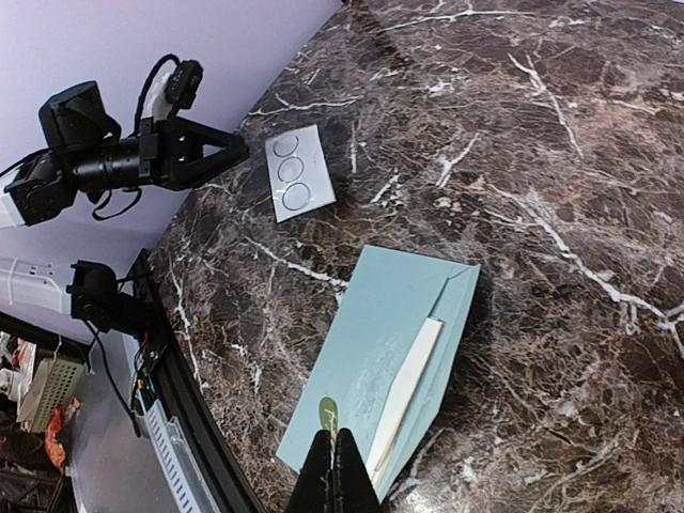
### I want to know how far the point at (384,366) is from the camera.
28.1 centimeters

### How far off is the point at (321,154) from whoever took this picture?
44.2 centimeters

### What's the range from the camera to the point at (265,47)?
66.1 centimeters

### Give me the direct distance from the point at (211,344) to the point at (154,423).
15.8 centimeters

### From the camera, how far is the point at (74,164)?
32.6 centimeters

